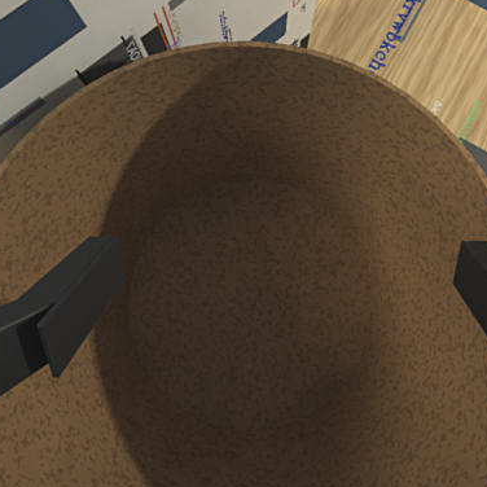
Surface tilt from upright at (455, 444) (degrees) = 2
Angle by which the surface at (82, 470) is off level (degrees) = 86
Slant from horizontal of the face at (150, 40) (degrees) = 90
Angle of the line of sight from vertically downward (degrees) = 6
